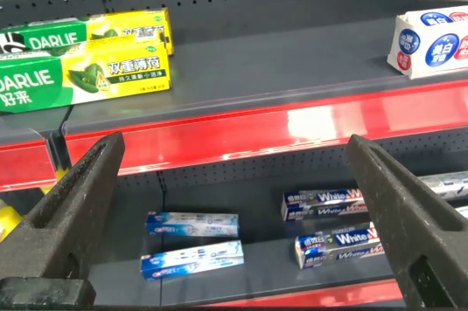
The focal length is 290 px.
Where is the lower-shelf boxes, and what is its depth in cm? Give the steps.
Location: (191, 223)
Opposite edges: (146, 223), (238, 226)
Size in the image = √((238 - 146)² + (226 - 223)²) = 92 px
Real size ≈ 19.3 cm
Distance = focal length × real size / size in the image = 290 × 19.3 / 92 = 60.8 cm
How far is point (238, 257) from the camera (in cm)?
54.2
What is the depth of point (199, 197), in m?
0.662
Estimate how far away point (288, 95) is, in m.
0.252
